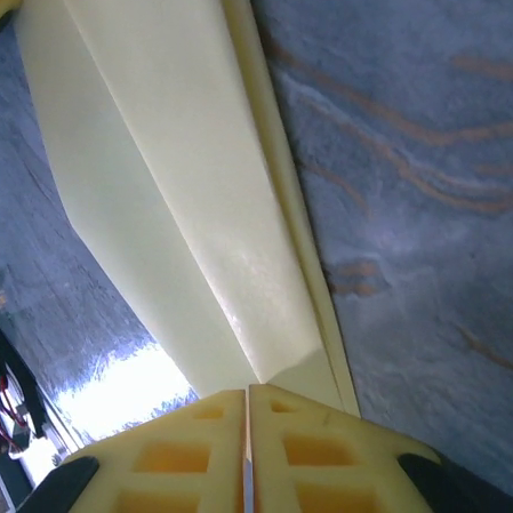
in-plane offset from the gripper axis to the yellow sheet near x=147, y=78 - 0.8 in left and 2.5 in up
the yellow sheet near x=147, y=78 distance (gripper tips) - 2.7 in
